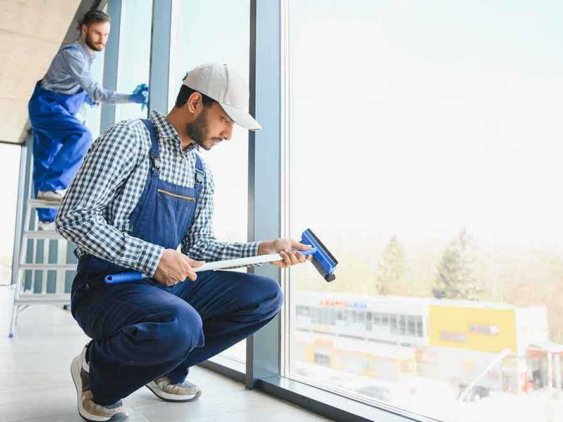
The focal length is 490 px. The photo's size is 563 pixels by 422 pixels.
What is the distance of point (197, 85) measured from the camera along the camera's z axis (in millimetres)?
1374

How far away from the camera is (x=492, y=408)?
3.69 feet

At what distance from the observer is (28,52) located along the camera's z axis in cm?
537

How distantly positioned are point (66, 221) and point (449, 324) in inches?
37.5

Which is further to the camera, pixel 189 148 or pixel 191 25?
pixel 191 25

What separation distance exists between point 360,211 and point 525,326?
0.59 m

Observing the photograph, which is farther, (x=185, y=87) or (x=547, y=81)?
(x=185, y=87)

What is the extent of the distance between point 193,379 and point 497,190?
3.95 ft

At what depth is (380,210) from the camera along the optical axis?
1422mm

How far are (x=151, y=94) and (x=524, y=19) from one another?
2.02m

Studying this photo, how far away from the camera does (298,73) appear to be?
184 centimetres

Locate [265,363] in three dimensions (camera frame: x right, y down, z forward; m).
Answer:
(-0.06, 0.51, 1.64)

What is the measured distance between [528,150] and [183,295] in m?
0.98

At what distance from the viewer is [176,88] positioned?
2764 millimetres

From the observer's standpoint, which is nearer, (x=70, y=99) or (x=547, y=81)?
(x=547, y=81)

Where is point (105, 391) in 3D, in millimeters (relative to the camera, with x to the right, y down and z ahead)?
(-436, 447, 1205)

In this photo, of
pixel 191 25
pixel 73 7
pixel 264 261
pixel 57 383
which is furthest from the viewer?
pixel 73 7

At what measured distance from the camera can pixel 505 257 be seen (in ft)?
3.56

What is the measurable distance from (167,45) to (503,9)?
2.03m

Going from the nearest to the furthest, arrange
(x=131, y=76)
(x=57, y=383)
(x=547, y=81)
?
1. (x=547, y=81)
2. (x=57, y=383)
3. (x=131, y=76)

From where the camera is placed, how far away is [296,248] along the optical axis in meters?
1.37

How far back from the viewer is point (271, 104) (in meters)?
1.77

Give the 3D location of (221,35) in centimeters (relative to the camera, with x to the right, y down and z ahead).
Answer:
(-29, -85, 236)
